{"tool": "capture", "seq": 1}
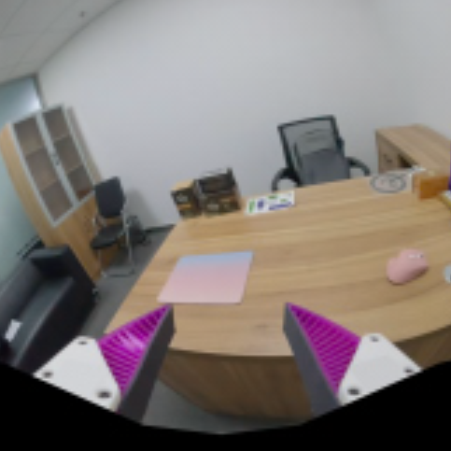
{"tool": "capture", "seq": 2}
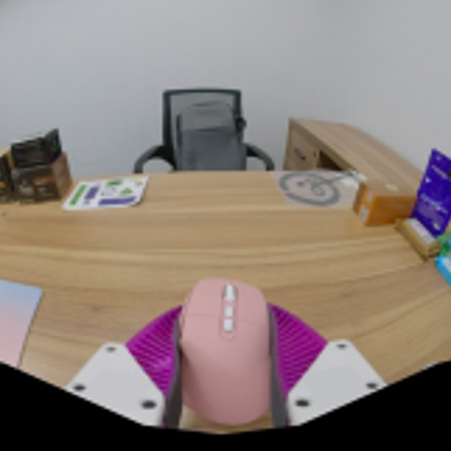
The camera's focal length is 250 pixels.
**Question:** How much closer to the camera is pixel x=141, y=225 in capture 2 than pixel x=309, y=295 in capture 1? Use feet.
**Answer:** 0.3 ft

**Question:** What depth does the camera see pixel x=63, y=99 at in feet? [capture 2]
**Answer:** 4.4 ft

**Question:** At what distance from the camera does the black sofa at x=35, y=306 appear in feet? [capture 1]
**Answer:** 4.7 ft

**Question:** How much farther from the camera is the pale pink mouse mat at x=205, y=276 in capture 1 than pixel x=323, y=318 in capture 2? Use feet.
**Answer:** 1.4 ft

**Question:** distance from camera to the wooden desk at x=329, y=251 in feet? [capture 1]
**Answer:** 2.1 ft

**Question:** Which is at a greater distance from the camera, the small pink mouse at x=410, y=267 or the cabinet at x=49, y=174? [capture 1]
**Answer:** the cabinet

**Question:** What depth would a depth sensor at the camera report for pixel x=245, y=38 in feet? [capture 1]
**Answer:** 5.1 ft

